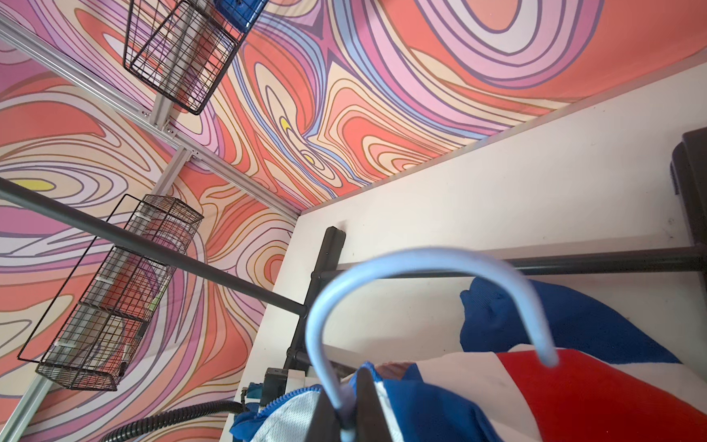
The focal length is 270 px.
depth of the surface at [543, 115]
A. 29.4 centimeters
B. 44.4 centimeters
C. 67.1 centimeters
B.
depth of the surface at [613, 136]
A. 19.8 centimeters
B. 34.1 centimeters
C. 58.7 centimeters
B.
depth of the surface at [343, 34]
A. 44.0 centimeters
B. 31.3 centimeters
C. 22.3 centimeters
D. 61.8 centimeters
A.
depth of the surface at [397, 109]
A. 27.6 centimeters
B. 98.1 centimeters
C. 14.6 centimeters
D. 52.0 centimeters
D.
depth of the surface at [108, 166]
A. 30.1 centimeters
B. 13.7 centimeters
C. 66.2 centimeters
C.
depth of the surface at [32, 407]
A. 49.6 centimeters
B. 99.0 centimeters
A.
